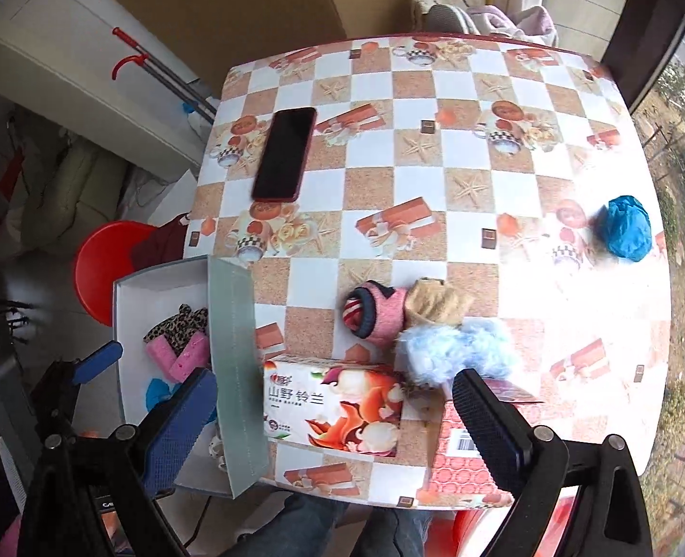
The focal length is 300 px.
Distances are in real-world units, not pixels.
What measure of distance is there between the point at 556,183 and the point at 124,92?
3.917 feet

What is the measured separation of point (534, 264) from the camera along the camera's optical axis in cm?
30.8

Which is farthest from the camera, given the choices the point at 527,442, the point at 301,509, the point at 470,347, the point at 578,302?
the point at 301,509

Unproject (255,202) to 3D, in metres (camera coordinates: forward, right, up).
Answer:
(0.414, -0.128, 0.114)

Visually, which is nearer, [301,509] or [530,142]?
[530,142]

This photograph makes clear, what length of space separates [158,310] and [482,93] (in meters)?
0.631

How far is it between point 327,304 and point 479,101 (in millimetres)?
374

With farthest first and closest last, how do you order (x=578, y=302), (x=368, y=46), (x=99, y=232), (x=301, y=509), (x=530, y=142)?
(x=99, y=232), (x=301, y=509), (x=368, y=46), (x=530, y=142), (x=578, y=302)

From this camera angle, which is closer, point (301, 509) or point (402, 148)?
point (402, 148)

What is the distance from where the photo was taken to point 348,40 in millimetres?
420

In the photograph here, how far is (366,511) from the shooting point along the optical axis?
28.75 inches

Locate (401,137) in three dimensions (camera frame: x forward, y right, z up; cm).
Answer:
(37.2, 8.3, 19.5)

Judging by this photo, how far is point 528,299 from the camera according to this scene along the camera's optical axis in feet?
0.999

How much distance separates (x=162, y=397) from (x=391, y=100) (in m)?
0.584

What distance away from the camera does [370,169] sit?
1.236 feet

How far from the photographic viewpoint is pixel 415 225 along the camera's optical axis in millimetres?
352

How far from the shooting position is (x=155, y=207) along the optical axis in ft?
4.001

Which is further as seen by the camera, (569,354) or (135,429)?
(569,354)

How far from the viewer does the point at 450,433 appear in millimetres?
173

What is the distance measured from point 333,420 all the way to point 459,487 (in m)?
0.147

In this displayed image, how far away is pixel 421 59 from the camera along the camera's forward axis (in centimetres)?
37.8

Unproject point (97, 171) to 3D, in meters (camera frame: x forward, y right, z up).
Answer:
(0.933, -1.106, 0.500)

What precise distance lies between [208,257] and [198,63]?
0.902m
